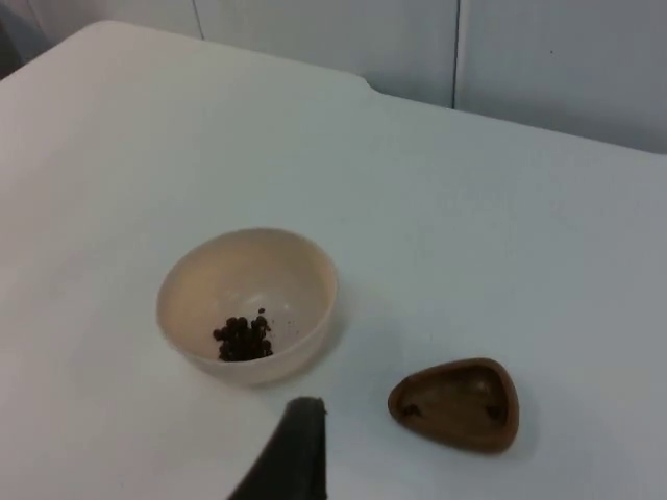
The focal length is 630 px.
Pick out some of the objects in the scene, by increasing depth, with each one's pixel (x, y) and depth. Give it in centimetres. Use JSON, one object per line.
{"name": "brown wooden bowl", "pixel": [472, 404], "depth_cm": 48.9}
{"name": "white bowl", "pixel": [286, 274], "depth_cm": 56.6}

